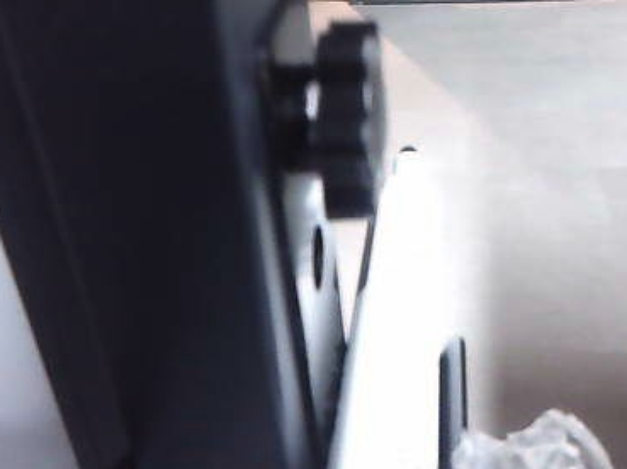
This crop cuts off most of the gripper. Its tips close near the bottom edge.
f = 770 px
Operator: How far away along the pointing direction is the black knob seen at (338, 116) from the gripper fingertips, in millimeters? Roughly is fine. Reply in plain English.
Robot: Along the tool axis, the black knob seen at (338, 116) sits beyond the tool tip by 9 millimeters.
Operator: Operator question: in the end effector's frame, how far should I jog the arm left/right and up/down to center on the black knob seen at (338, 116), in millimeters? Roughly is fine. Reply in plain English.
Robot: The alignment correction needed for the black knob seen at (338, 116) in the end effector's frame is 4 millimeters to the right and 44 millimeters up.
